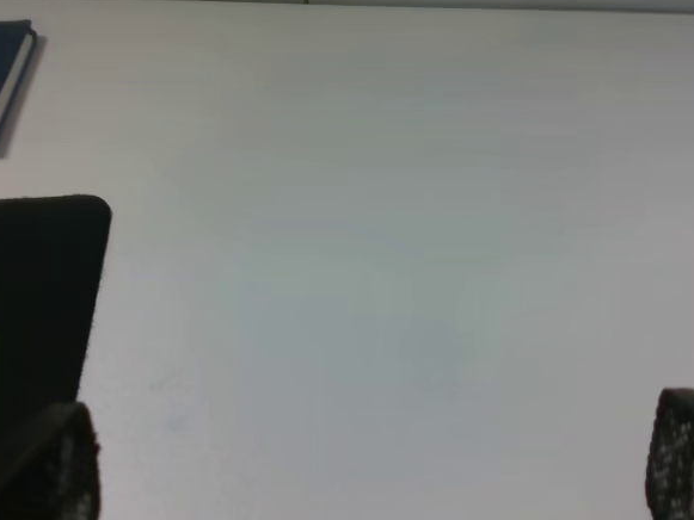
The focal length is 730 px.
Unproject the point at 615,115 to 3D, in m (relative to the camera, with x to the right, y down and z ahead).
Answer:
(0.210, -0.113, 0.572)

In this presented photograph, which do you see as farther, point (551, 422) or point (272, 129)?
point (272, 129)

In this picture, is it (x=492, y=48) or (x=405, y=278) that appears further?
(x=492, y=48)

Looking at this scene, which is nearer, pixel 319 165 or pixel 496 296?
pixel 496 296

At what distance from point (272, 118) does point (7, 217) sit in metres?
0.202

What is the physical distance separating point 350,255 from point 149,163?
17.0 centimetres

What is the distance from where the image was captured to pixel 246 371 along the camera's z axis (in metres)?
0.422

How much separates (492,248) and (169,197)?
226mm

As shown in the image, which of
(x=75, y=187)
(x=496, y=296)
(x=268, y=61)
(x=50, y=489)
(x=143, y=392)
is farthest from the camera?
(x=268, y=61)

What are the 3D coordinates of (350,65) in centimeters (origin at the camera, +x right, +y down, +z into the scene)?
(0.3, -16.4, 61.2)

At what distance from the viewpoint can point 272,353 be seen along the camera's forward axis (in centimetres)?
42.9

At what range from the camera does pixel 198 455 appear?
39.0 centimetres

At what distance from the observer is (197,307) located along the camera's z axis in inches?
17.76

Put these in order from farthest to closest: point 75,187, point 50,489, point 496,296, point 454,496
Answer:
point 75,187 → point 496,296 → point 454,496 → point 50,489

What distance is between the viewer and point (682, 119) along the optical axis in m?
0.568

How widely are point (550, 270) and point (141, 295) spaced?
26.0cm

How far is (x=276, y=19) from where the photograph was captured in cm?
65.4

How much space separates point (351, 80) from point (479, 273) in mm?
219

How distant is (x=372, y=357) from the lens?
1.405 feet

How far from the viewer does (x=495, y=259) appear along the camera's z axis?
476 millimetres

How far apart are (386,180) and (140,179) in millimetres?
176

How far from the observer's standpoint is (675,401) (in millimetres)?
114

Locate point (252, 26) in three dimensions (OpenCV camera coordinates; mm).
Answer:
(-83, -206, 647)
